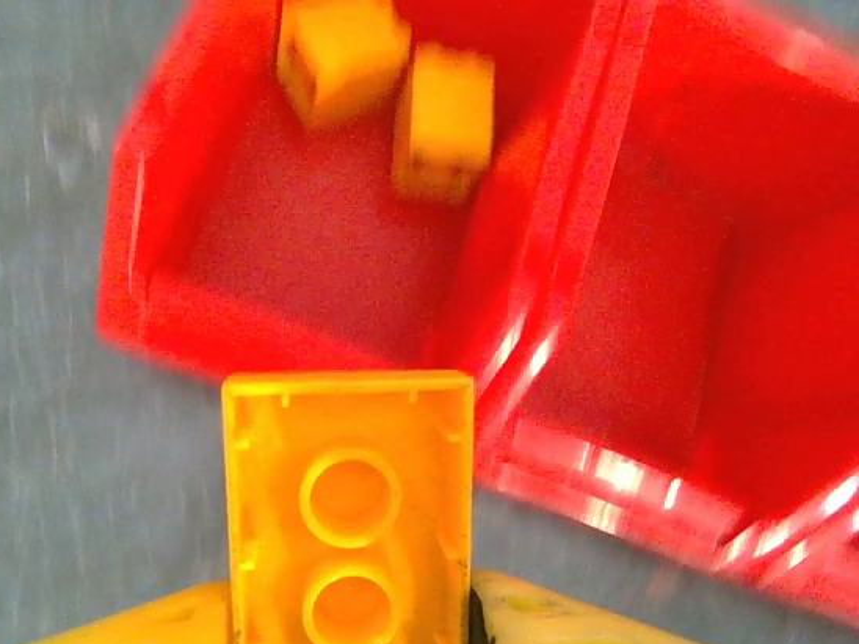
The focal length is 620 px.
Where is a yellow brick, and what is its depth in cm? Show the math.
Location: (342, 47)
Edges: (278, 64), (405, 64)
Apparent size = 405 − 278 = 127 px
True size ≈ 5.1 cm
Distance from the camera = focal length × true size ÷ apparent size = 620 × 5.1 ÷ 127 = 24.9 cm
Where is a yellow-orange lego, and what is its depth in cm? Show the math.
Location: (348, 466)
Edges: (231, 561), (469, 561)
Apparent size = 469 − 231 = 238 px
True size ≈ 3.1 cm
Distance from the camera = focal length × true size ÷ apparent size = 620 × 3.1 ÷ 238 = 8.1 cm
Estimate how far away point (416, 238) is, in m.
0.25
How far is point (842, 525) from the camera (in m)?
0.20
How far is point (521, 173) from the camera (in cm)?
20.4
